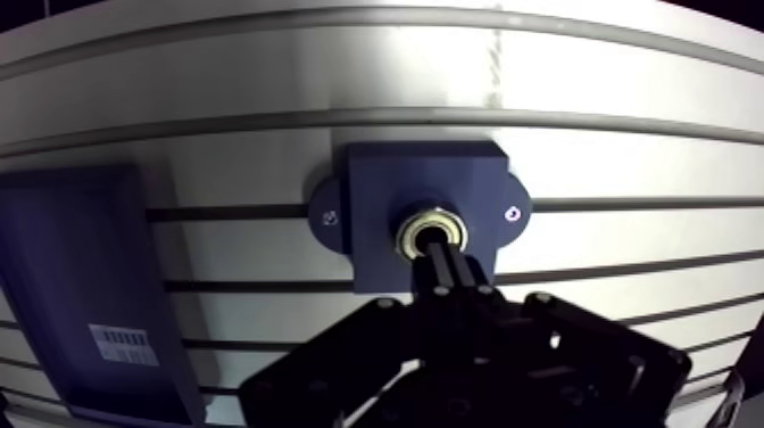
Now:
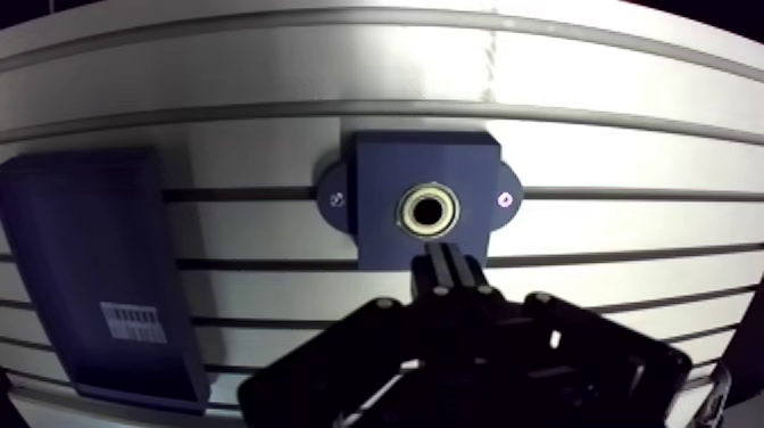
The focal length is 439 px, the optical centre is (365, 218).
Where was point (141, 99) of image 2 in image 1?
[120, 113]
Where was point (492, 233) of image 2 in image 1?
[500, 250]
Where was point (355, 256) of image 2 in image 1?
[350, 277]
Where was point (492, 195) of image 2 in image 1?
[499, 210]
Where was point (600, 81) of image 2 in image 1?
[612, 83]
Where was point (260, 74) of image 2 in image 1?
[245, 83]
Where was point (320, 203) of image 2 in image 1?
[311, 221]
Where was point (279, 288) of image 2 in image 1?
[272, 310]
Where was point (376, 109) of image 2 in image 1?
[372, 119]
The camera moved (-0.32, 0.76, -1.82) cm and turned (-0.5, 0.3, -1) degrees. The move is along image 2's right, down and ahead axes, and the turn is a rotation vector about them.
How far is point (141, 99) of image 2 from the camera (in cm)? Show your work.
Match in image 1: (120, 113)
Lens distortion: too large to triangulate
Depth ~ 22.0 cm
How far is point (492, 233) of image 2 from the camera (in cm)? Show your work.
Match in image 1: (500, 250)
Lens distortion: small
Without the rotation = (500, 250) rotated by (0.5, -0.3, 1) degrees = (497, 248)
Shift in y = 248 - 233 = 15 px
Pixels from centre = 248 - 218 = 30 px
Depth = (focal length * move down - pixels from centre * move ahead) / shift = (439 * 0.76 - 30 * (-1.82)) / 15 = (333.64 - (-54.6)) / 15 = 388.24 / 15 = 25.9 cm
